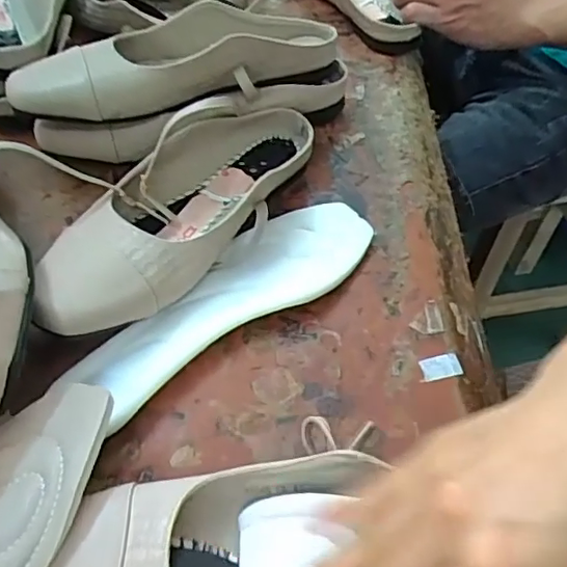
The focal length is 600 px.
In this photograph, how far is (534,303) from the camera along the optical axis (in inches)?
42.03

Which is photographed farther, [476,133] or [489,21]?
[476,133]

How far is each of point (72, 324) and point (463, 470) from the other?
230 millimetres

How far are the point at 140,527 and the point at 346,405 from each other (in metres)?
0.141

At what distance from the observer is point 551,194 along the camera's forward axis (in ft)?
2.366

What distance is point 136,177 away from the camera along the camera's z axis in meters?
0.422

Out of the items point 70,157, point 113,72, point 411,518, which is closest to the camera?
point 411,518

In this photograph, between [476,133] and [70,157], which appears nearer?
[70,157]

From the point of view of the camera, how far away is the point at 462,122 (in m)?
0.681

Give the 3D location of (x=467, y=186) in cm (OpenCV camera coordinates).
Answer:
(19.5, -10.3, 63.5)

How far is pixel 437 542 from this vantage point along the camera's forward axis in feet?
0.758

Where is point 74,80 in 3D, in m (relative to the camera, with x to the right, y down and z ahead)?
(-0.148, -0.144, 0.424)

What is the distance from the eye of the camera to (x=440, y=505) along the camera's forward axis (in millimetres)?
231

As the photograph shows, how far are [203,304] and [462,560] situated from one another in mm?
233

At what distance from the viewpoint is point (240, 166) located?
0.485 m

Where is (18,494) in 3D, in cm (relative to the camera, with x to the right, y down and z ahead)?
(-12.2, 9.7, 27.7)

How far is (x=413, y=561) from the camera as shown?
0.236m

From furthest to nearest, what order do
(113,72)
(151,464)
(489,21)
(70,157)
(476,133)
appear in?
(476,133)
(489,21)
(70,157)
(113,72)
(151,464)

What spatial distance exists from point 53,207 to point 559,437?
391 mm

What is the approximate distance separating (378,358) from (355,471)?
10.4 centimetres

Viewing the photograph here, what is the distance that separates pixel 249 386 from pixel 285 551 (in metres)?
0.111

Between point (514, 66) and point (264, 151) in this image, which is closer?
point (264, 151)

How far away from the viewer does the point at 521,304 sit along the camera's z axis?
1065 millimetres
